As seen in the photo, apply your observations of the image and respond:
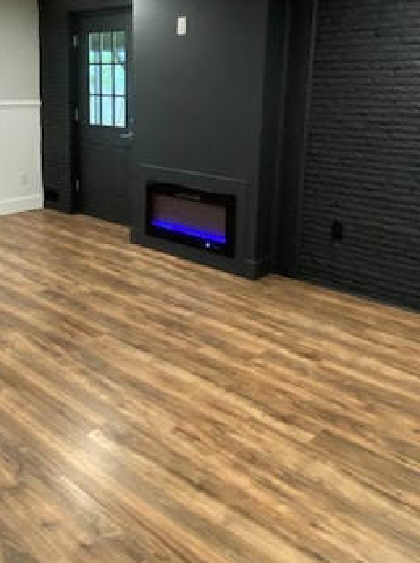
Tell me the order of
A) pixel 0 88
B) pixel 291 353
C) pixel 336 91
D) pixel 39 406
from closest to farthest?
pixel 39 406 → pixel 291 353 → pixel 336 91 → pixel 0 88

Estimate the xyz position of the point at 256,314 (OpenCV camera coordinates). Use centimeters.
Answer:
(27, 16, 363)

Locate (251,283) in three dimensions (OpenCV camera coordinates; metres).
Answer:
(0.28, -0.03, 4.16)

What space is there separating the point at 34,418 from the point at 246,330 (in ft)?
4.60

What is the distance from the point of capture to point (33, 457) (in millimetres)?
2225

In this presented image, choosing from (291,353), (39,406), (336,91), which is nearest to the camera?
(39,406)

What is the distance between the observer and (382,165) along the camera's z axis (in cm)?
370

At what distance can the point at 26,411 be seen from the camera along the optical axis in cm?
248

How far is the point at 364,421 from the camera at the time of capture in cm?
264

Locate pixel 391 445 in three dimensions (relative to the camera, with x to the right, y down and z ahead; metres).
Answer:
(0.73, 0.63, 2.50)

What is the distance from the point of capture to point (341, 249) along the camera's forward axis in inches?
159

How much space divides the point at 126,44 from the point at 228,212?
6.66 ft

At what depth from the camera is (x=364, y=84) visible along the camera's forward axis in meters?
3.62

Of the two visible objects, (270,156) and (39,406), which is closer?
(39,406)

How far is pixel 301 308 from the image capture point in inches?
149

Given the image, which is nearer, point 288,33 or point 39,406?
point 39,406

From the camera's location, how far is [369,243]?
12.8 feet

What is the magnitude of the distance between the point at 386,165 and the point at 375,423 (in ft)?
5.89

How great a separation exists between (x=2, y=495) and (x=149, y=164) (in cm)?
309

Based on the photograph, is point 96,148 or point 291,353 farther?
point 96,148

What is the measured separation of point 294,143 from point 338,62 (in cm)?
65

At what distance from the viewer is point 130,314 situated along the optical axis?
350 centimetres

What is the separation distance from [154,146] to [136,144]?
0.21 metres
